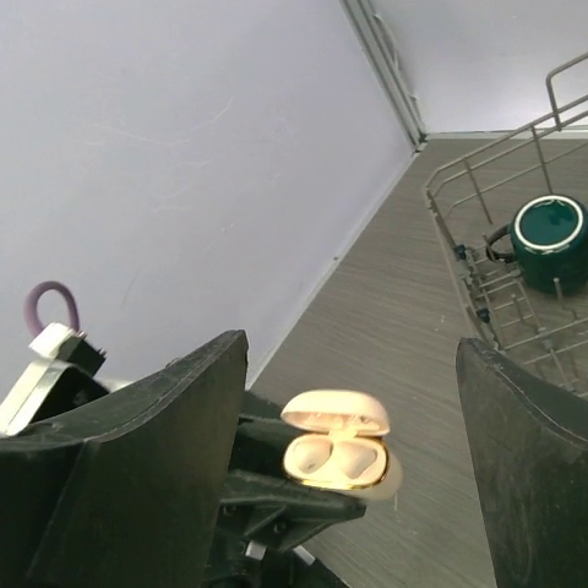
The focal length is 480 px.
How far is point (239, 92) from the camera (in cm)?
70.7
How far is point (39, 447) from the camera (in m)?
0.06
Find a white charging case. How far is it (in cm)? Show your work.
Location: (344, 458)
Edges: (341, 391), (341, 493)
Apparent span = 493 − 391 = 102 px
Actual span ≈ 4.2 cm
Distance = focal length × actual span ÷ apparent span = 480 × 4.2 ÷ 102 = 19.8 cm
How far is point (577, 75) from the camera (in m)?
0.71
